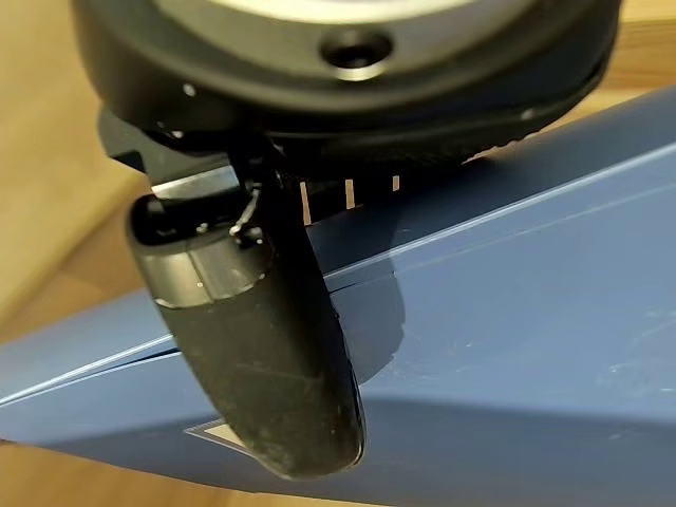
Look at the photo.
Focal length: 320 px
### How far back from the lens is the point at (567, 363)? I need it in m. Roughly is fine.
0.09 m

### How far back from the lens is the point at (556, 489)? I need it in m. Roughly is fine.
0.14 m

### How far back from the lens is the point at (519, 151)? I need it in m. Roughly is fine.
0.08 m

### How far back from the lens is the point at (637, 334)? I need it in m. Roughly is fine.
0.09 m

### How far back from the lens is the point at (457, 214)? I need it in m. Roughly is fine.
0.08 m

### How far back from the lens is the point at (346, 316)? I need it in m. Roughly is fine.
0.09 m

